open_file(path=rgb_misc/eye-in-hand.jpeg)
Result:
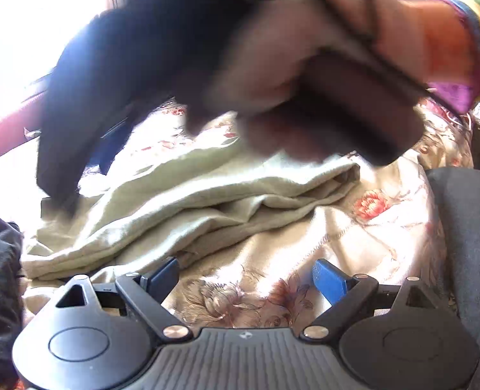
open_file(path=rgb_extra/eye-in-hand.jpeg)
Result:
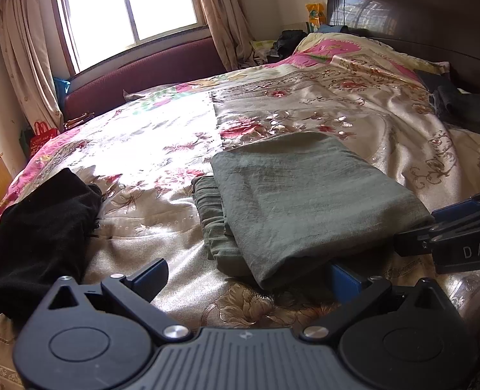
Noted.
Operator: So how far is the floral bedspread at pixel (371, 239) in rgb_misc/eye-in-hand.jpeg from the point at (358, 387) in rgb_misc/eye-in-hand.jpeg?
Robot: Best guess: 16.8 cm.
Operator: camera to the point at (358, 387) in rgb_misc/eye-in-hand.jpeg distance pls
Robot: Approximately 3.4 cm.
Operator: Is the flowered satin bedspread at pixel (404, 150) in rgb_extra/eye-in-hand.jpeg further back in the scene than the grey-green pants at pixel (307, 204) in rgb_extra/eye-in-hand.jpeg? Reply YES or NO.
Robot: YES.
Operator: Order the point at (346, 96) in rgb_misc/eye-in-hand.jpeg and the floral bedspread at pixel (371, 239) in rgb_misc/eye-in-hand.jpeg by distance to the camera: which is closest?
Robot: It looks like the point at (346, 96) in rgb_misc/eye-in-hand.jpeg is nearer.
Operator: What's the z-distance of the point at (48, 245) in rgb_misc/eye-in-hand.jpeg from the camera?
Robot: Around 19.2 cm.
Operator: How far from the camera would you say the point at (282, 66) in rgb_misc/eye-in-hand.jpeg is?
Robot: Estimated at 6.1 cm.
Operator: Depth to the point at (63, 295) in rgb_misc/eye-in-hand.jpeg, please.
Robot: I'd say 6.8 cm.
